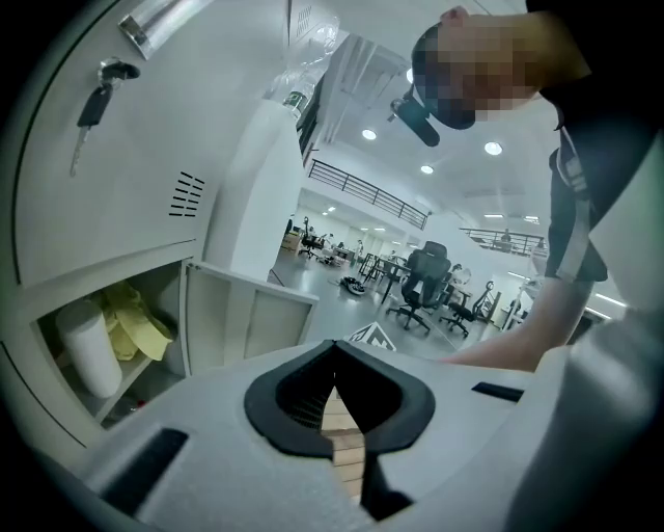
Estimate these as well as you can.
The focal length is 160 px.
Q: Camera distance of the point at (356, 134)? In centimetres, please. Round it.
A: approximately 430cm
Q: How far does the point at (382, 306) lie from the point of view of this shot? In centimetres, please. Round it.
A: approximately 259cm
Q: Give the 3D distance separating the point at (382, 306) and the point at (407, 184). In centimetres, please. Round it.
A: approximately 499cm
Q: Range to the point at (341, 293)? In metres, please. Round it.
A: approximately 2.56m
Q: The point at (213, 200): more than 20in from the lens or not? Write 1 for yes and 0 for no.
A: 0
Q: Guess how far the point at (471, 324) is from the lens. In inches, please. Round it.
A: approximately 102in
